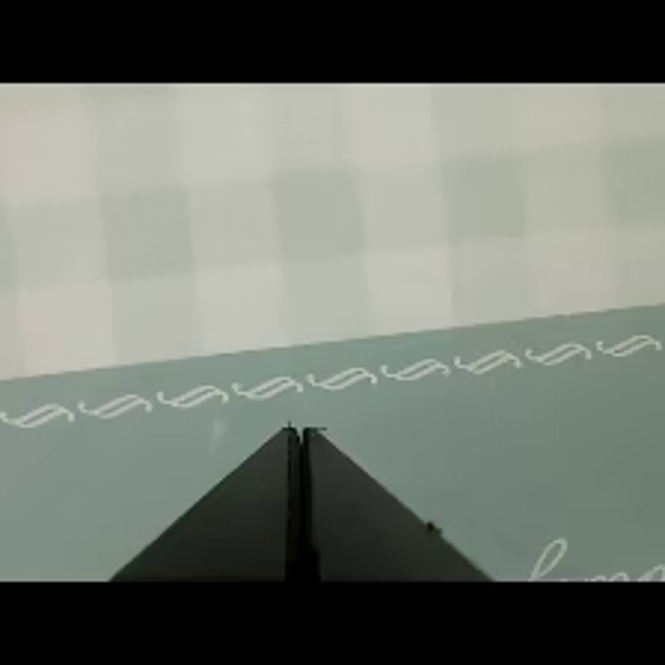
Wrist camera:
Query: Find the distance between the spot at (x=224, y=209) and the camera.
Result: 32.4 cm
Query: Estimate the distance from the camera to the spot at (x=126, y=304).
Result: 32.3 cm
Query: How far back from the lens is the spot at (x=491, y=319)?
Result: 34.0 cm
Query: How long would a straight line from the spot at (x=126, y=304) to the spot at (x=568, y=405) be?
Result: 21.5 cm
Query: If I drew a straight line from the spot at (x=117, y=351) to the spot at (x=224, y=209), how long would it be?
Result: 8.1 cm
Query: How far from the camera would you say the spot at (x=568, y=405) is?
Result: 34.5 cm
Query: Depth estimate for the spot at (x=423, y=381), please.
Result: 33.8 cm
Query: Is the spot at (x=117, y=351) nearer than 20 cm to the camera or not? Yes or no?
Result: no
